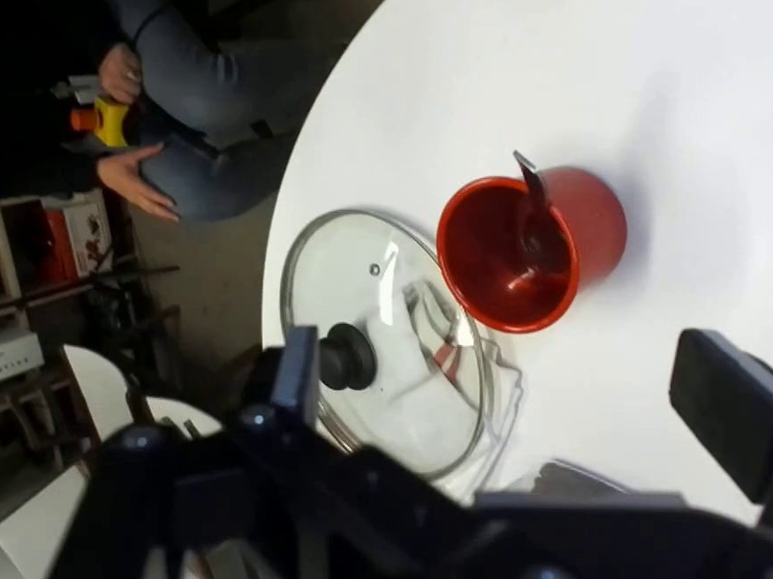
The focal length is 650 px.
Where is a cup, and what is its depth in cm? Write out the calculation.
Position in the image: (518, 262)
Edges: (440, 264), (625, 238)
Size in pixels = √((625 - 440)² + (264 - 238)²) = 187 px
Actual size ≈ 11.1 cm
Distance from the camera = focal length × actual size / size in pixels = 650 × 11.1 / 187 = 38.6 cm
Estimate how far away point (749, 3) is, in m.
0.319
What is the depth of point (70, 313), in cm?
264.1
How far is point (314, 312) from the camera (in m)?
0.644
